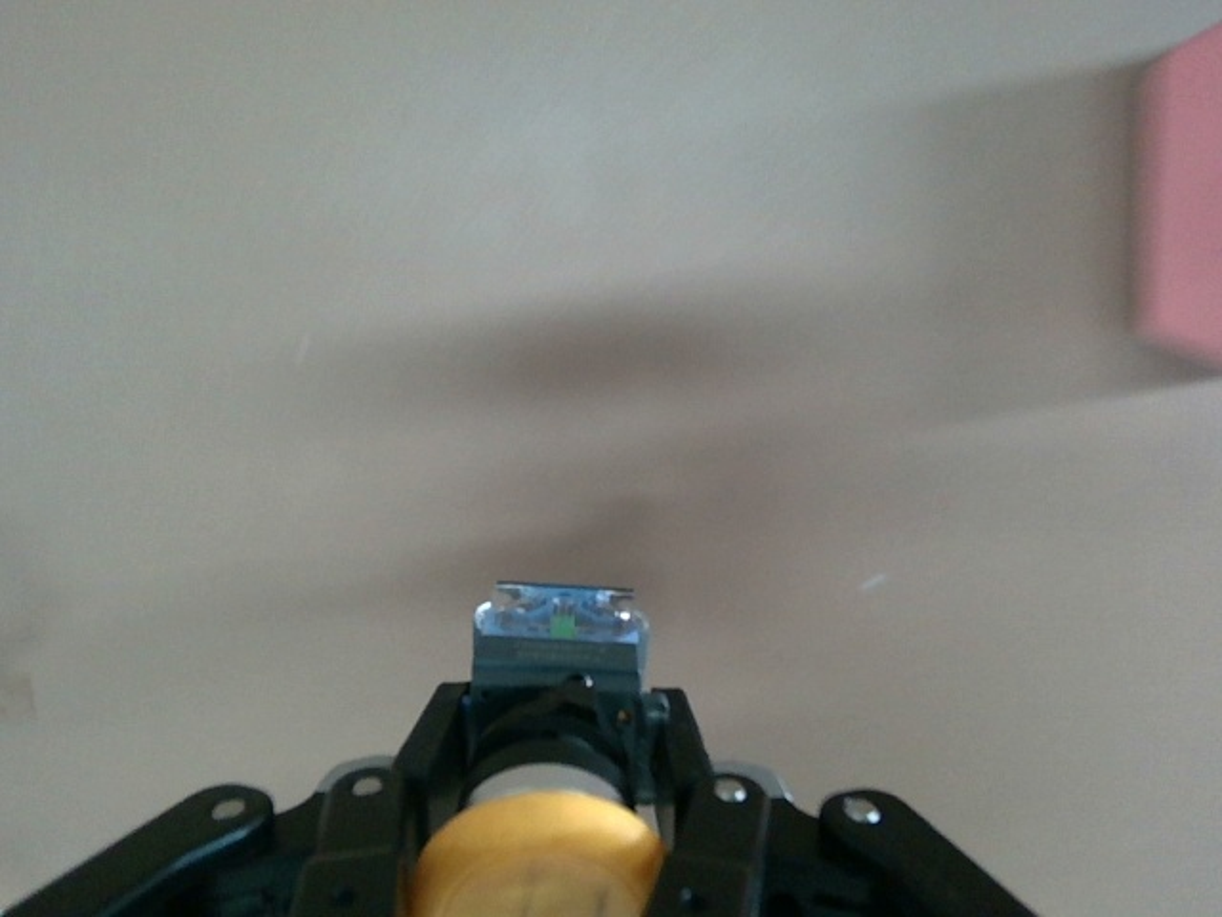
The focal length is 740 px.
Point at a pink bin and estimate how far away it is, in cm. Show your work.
Location: (1188, 211)
Endpoints: (1177, 46), (1177, 350)
Apparent size = 350 - 46 = 304 px
Physical size: about 10.0 cm
Depth = focal length * physical size / apparent size = 740 * 10.0 / 304 = 24.3 cm
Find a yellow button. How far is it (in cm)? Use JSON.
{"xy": [539, 864], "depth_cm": 9.8}
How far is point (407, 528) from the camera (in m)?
0.282
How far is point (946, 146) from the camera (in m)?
0.248
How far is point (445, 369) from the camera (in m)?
0.266
